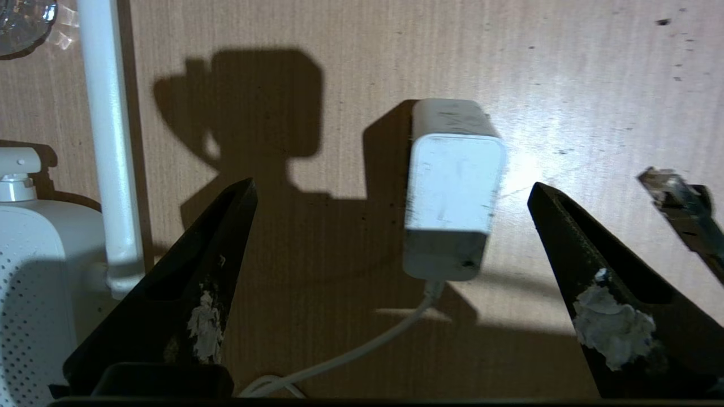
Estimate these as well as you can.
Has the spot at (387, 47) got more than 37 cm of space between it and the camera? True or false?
False.
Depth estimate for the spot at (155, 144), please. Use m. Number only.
0.193
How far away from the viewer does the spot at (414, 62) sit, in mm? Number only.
171
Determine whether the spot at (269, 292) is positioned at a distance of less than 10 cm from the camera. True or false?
False.
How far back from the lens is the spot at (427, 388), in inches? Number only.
8.0
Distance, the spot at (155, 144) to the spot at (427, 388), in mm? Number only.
198
